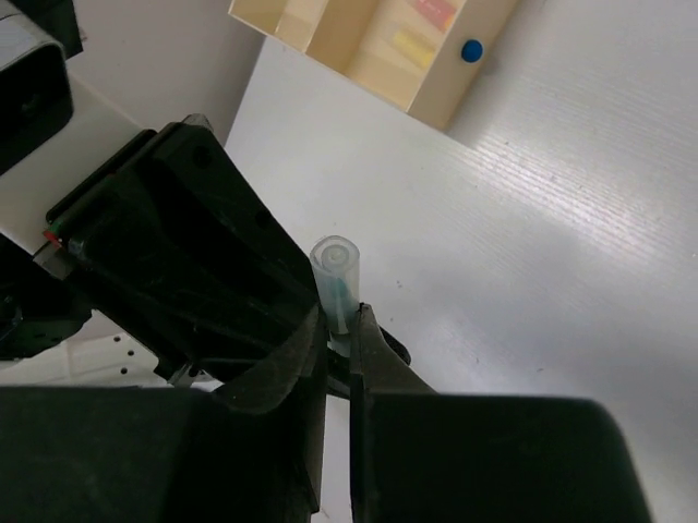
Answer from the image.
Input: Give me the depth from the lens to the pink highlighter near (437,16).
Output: 44.0 centimetres.
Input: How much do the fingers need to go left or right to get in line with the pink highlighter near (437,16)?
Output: Right: 8.5 centimetres.
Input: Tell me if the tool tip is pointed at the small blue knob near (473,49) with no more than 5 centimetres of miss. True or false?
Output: False.
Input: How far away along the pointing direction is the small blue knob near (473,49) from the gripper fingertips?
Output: 30.6 centimetres.
